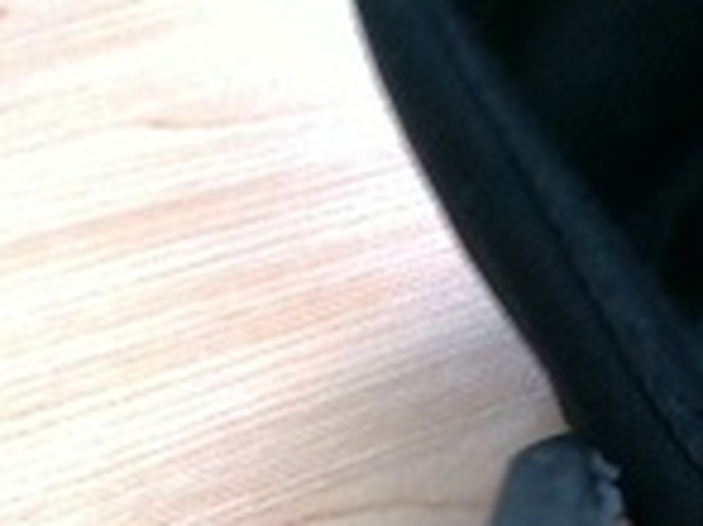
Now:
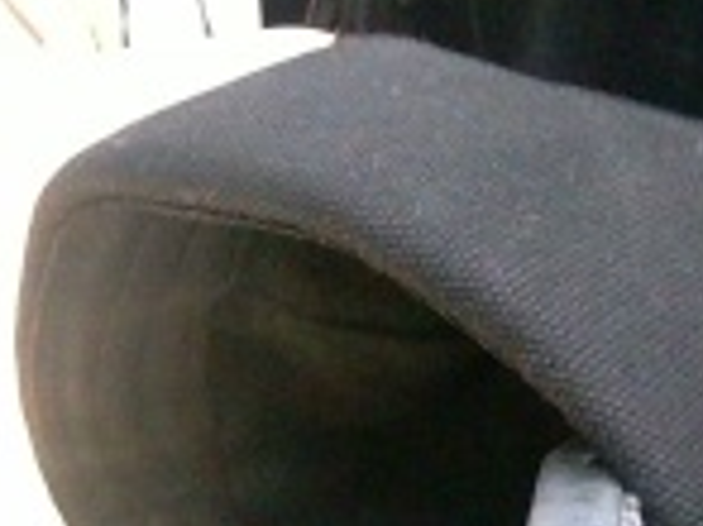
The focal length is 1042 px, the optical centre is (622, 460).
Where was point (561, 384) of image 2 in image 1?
moved
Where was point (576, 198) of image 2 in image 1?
out of view
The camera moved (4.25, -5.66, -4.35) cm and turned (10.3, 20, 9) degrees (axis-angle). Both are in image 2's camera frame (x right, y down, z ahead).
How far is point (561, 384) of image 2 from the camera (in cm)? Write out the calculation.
In image 1: it moved, so can't triangulate
Depth ≈ 9.6 cm
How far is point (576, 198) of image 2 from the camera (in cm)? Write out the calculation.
In image 1: out of view, so can't triangulate
Depth ≈ 11.1 cm
